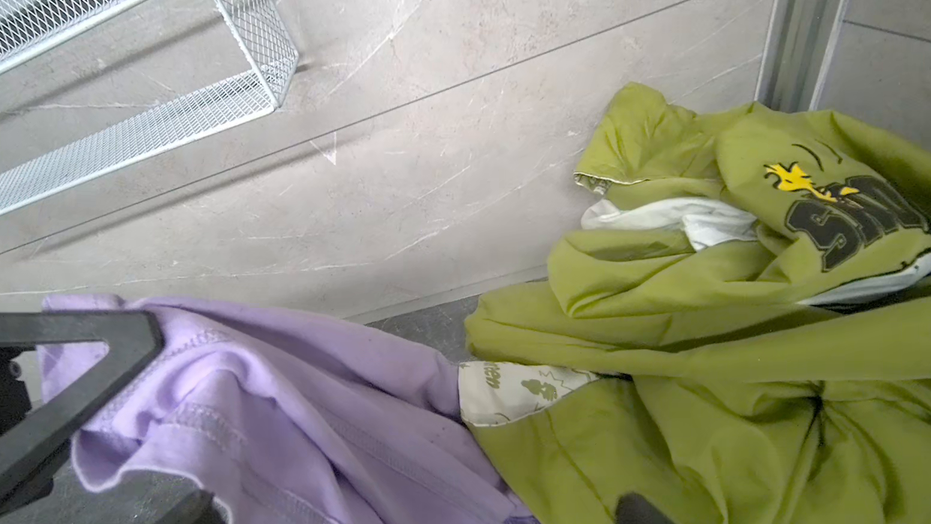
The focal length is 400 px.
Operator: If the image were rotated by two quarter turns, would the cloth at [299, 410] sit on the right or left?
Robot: right
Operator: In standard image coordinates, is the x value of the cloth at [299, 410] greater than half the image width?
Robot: no
